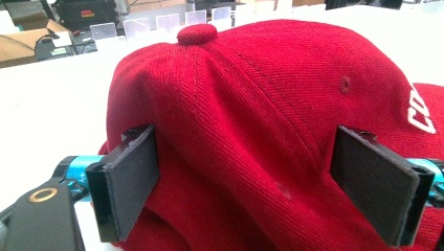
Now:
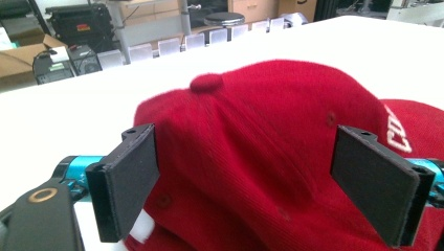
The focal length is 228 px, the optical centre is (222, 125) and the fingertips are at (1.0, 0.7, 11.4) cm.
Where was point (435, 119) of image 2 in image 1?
out of view
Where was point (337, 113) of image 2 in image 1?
[353, 79]
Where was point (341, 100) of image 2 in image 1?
[359, 66]
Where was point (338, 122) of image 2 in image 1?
[353, 90]
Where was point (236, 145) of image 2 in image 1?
[228, 106]
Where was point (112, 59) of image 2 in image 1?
[105, 30]
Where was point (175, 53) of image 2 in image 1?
[174, 29]
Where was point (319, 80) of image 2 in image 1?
[333, 40]
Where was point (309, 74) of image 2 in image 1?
[321, 33]
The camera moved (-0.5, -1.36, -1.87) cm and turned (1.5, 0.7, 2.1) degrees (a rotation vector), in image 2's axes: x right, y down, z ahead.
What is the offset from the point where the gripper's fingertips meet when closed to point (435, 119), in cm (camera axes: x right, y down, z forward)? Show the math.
Same point in image 1: out of view, so can't triangulate
Estimated depth ≈ 18.6 cm
Right of the camera = (x - centre x) × depth / focal length = (435 - 222) × 18.6 / 228 = 17.4 cm
Down from the camera = (y - centre y) × depth / focal length = (119 - 125) × 18.6 / 228 = -0.5 cm
From the fingertips = (right, down, depth) - fingertips = (17.4, -0.5, 18.6) - (1.0, 0.7, 11.4) = (16.4, -1.2, 7.2) cm
Is that point where the fingertips would close? no
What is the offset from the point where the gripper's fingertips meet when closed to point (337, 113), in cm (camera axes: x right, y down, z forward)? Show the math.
Same point in image 1: (353, 79)
Lens distortion: small
With the camera's turn undone = (353, 79) rotated by (-1.5, -0.7, -2.1) degrees = (347, 81)
Parallax in y = 81 - 113 = -32 px
Pixels from centre = 81 - 125 = -44 px
Depth = (focal length × move down - pixels from centre × move ahead) / parallax = (228 × (-1.36) - (-44) × (-1.87)) / (-32) = (-310.08 - 82.28) / (-32) = -392.36 / (-32) = 12.3 cm
Right of the camera = (x - centre x) × depth / focal length = (337 - 222) × 12.3 / 228 = 6.2 cm
Down from the camera = (y - centre y) × depth / focal length = (113 - 125) × 12.3 / 228 = -0.6 cm
From the fingertips = (right, down, depth) - fingertips = (6.2, -0.6, 12.3) - (1.0, 0.7, 11.4) = (5.2, -1.3, 0.9) cm
Is that point where the fingertips would close? no
